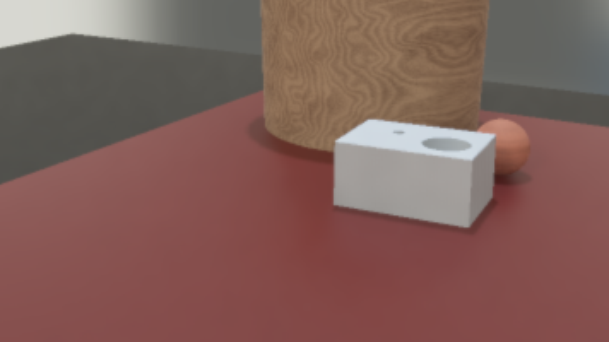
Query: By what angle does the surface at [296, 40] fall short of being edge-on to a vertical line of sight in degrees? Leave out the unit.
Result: 2
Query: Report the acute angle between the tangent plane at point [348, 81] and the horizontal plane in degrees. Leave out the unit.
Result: 88
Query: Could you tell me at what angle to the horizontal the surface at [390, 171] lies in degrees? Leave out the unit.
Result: 90
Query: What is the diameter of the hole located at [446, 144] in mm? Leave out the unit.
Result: 23
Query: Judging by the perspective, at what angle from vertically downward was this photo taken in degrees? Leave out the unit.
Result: 72
